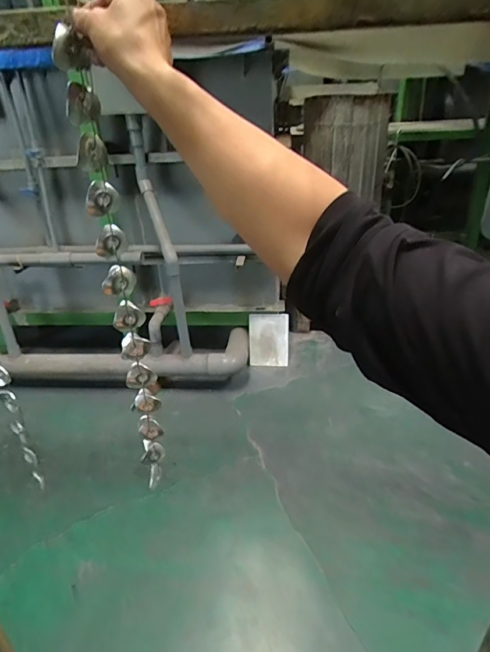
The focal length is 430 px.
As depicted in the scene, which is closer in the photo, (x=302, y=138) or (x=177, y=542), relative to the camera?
(x=177, y=542)

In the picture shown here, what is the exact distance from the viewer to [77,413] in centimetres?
218.9

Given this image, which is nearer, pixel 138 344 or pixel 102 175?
pixel 102 175

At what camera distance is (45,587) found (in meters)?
1.433

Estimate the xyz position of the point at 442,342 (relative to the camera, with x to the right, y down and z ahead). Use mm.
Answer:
(105, 9, 227)

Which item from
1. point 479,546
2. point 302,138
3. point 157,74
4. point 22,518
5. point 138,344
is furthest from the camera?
point 302,138

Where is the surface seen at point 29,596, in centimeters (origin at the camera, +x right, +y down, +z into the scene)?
(-71.8, 90.2, 142.0)

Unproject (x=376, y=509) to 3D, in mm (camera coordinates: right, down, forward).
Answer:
(508, 708, 1645)

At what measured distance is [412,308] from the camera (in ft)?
0.774

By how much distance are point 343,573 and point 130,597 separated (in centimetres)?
70.8

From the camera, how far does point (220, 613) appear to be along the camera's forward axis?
4.260ft

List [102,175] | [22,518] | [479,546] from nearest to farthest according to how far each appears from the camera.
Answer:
[102,175] < [479,546] < [22,518]

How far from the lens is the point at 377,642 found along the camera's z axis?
1.255 metres

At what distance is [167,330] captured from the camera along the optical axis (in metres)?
2.443

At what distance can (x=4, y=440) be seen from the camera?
209.5 centimetres

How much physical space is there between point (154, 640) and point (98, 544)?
1.358ft

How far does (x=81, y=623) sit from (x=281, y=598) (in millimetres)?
615

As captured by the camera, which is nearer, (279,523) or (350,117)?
(279,523)

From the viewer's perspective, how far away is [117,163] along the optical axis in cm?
203.6

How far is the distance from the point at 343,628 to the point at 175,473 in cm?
81.9

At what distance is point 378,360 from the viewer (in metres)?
0.273

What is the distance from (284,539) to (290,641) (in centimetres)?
35.9

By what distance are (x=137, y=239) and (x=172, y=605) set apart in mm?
1718
